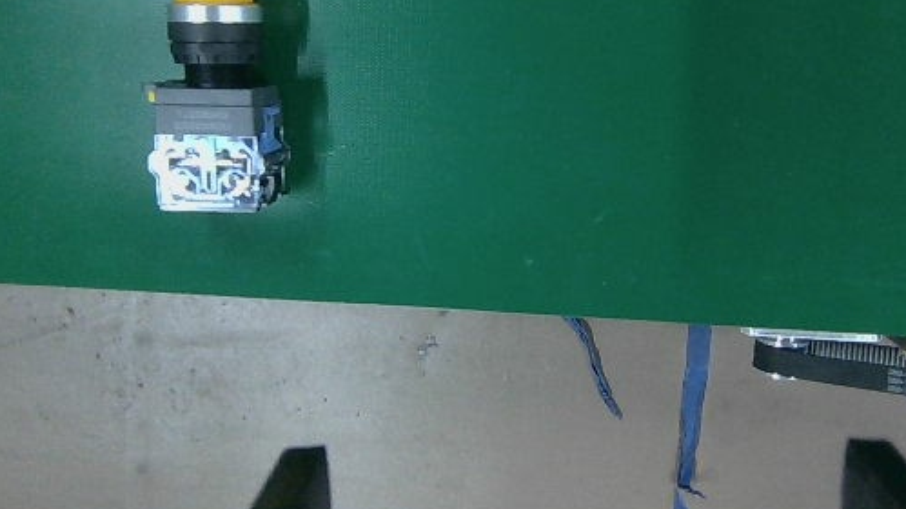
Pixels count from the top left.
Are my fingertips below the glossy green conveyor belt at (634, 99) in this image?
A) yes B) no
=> A
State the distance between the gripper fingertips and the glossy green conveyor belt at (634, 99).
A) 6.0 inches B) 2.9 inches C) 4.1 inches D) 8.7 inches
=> A
